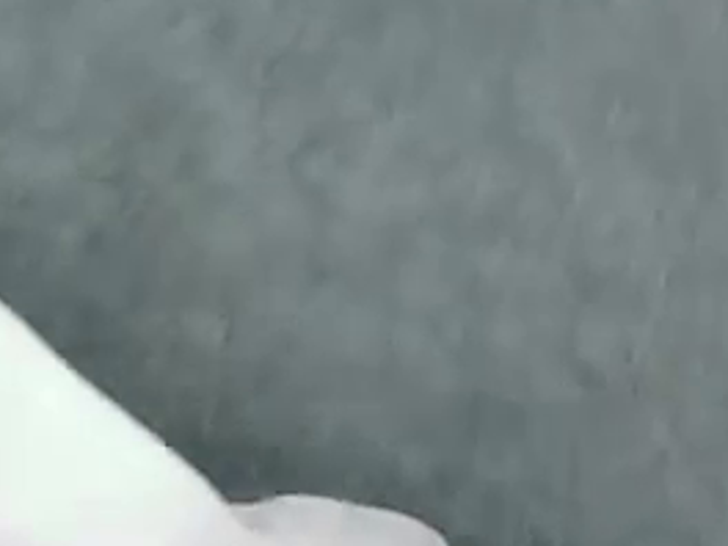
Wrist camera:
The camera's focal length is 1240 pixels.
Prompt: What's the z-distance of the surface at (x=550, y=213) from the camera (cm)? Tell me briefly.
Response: I'd estimate 36.8 cm.

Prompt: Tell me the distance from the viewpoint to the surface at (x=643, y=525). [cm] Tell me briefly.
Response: Roughly 34.1 cm from the viewpoint.

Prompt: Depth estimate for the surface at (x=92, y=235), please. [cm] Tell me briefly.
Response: Looks like 30.0 cm.

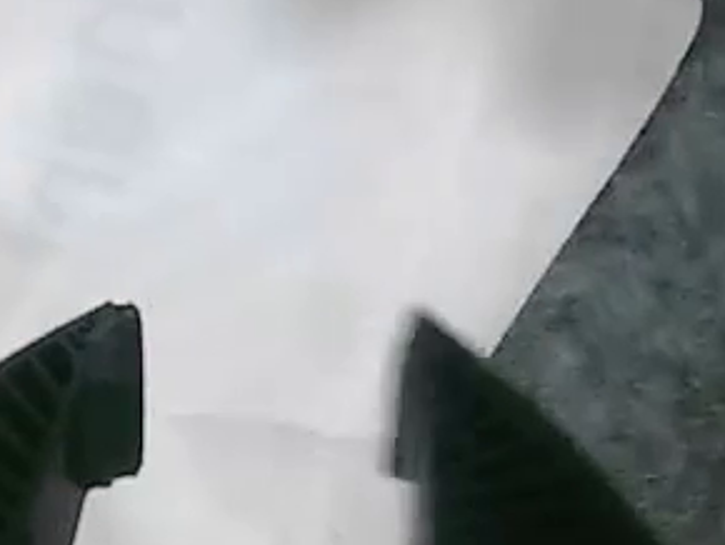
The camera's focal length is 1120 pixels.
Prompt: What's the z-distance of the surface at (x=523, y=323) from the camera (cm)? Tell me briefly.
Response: I'd estimate 18.9 cm.

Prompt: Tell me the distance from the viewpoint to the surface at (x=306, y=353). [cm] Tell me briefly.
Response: Roughly 18.9 cm from the viewpoint.

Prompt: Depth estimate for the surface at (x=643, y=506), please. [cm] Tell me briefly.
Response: Looks like 21.3 cm.

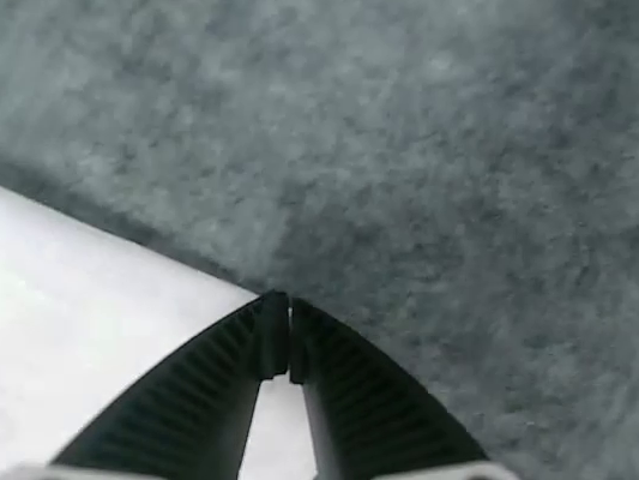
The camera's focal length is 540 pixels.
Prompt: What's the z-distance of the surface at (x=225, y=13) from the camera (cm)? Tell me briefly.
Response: I'd estimate 10.9 cm.

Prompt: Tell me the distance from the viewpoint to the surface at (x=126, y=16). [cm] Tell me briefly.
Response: Roughly 10.8 cm from the viewpoint.

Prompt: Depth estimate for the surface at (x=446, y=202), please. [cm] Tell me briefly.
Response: Looks like 12.3 cm.

